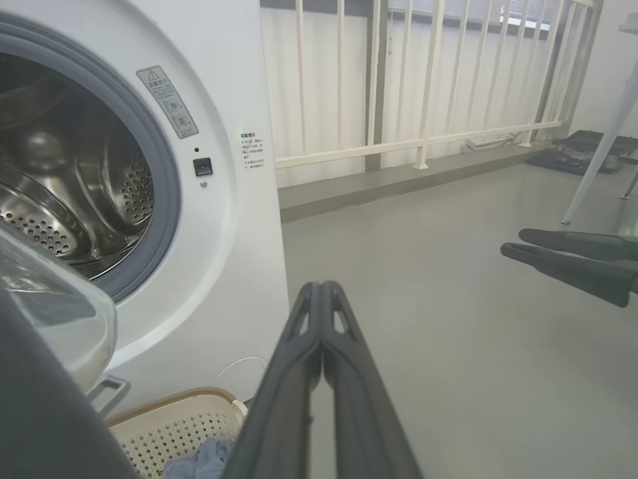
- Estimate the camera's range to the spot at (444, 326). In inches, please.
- Roughly 31.1 inches from the viewpoint.
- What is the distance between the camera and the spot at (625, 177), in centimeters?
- Around 175.8 centimeters.
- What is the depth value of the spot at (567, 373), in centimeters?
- Close to 65.7 centimeters.
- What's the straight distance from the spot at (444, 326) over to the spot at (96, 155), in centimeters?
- 81.8 centimeters
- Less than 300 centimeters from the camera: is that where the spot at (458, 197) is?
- yes
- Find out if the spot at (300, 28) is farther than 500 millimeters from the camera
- yes
